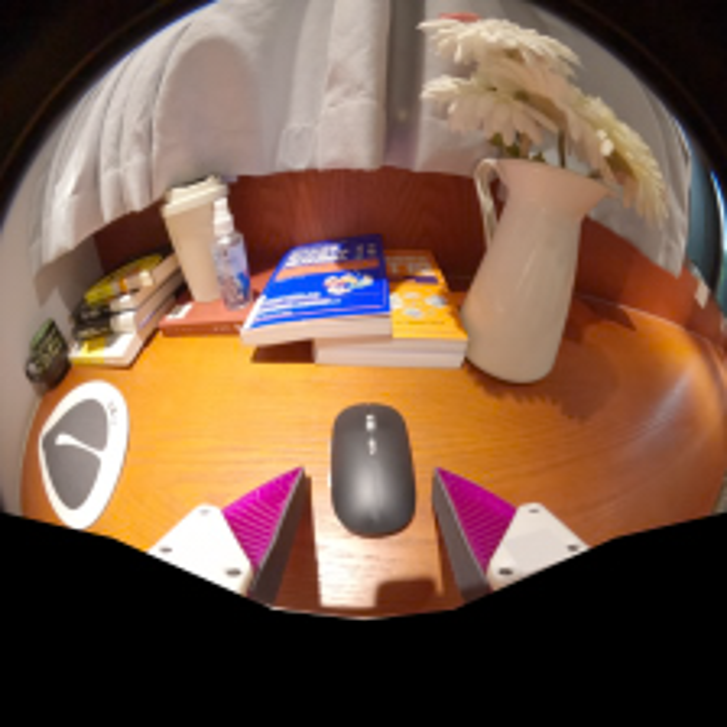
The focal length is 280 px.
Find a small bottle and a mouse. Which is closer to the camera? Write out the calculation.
Small bottle: pixel (228, 251), depth ≈ 26.9 cm
Mouse: pixel (371, 468), depth ≈ 17.8 cm
Depths: 17.8 < 26.9
Closer to the camera: mouse
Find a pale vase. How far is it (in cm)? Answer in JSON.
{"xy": [517, 306], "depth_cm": 22.6}
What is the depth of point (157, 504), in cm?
16.5
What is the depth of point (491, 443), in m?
0.221
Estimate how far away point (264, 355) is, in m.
0.299
